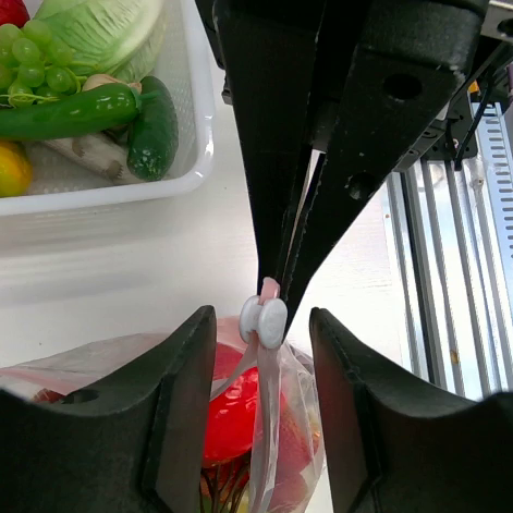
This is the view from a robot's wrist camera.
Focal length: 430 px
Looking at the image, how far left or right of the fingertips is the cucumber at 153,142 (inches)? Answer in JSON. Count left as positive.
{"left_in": 3.7}
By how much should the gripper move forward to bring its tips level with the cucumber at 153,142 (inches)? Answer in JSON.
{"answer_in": 8.2}
